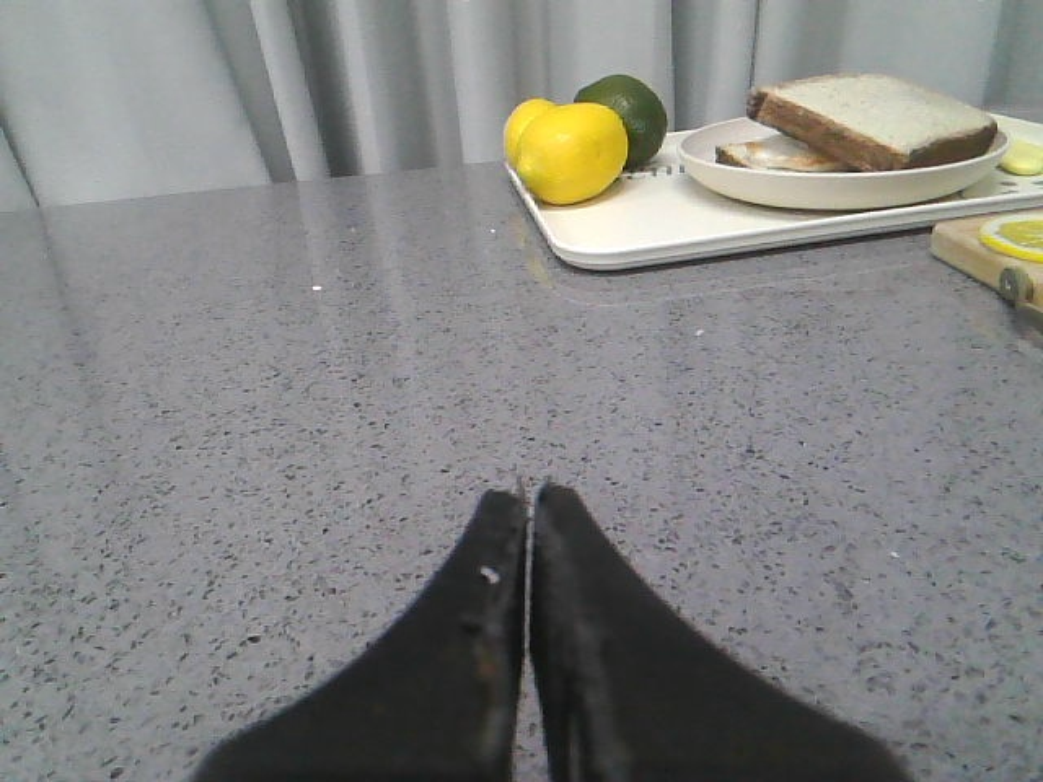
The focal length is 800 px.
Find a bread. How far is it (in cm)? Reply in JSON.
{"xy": [871, 121], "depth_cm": 47.0}
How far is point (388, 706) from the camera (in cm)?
6.6
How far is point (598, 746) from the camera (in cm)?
6.4
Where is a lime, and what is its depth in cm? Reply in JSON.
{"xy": [624, 93], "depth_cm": 57.7}
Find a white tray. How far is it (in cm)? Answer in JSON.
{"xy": [657, 215], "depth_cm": 50.0}
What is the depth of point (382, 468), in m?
0.272
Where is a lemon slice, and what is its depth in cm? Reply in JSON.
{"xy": [1012, 235], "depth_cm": 36.4}
